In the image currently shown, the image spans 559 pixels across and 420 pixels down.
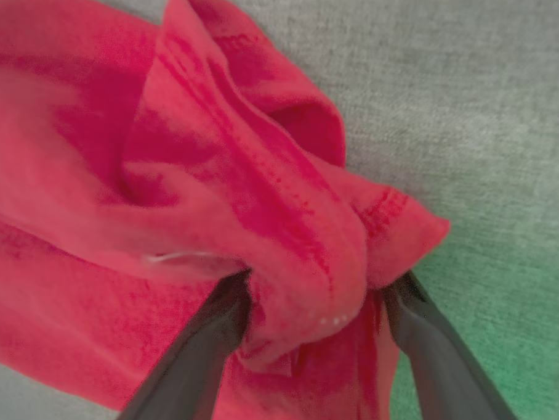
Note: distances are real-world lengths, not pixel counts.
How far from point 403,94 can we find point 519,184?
38mm

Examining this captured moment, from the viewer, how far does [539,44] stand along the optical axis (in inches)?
2.62

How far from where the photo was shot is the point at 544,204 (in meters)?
0.070

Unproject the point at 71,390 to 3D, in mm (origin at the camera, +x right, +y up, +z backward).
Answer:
(-93, -81, -143)

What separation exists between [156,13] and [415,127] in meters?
0.091

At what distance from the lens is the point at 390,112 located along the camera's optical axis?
3.17 inches

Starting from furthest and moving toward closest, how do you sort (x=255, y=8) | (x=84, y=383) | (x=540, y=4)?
1. (x=84, y=383)
2. (x=255, y=8)
3. (x=540, y=4)

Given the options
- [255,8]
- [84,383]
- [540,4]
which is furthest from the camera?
[84,383]

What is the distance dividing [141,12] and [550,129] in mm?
128

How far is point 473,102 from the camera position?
7.3cm

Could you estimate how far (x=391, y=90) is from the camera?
80mm

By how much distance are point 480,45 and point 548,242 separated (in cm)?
5.3

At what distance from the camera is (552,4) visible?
0.064 metres

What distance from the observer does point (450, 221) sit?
0.078 m

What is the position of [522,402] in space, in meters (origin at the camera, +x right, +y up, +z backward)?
(0.069, -0.055, -0.079)

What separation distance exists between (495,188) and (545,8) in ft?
0.149

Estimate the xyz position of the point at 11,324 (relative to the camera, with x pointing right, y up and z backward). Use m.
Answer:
(-0.126, -0.054, -0.153)

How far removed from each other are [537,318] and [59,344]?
18.6 centimetres

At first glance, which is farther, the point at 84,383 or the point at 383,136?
the point at 84,383

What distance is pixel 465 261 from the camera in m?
0.079

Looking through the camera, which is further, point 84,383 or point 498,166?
point 84,383

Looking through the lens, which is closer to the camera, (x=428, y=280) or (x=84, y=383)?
(x=428, y=280)

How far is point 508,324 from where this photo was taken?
0.077 metres
